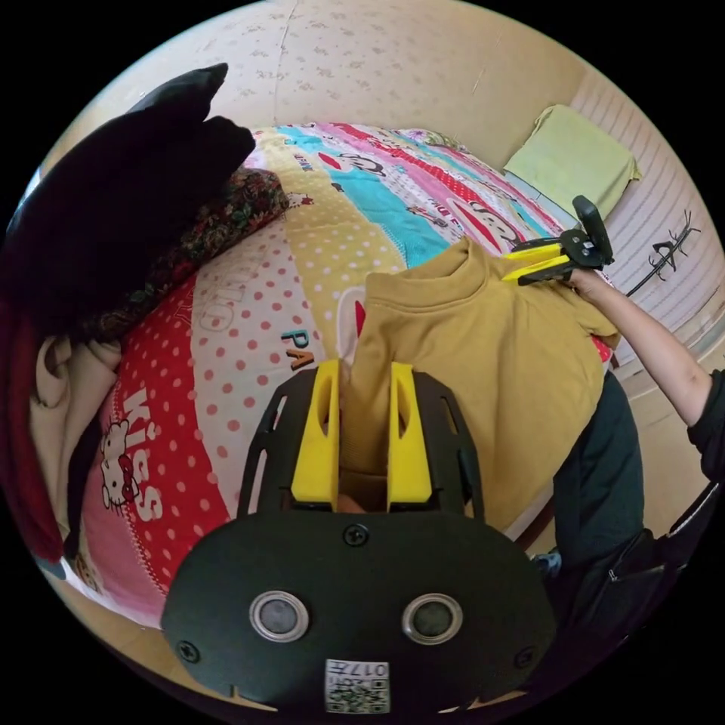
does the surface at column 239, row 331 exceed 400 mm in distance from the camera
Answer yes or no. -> no
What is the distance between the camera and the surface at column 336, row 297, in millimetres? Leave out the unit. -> 212
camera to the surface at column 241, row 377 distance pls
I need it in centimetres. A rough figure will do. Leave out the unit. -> 16
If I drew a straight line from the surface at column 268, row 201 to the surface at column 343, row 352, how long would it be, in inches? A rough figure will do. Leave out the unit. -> 10
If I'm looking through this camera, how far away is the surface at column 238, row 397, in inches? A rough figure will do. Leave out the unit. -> 6
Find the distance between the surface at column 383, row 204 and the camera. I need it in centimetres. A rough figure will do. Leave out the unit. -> 34
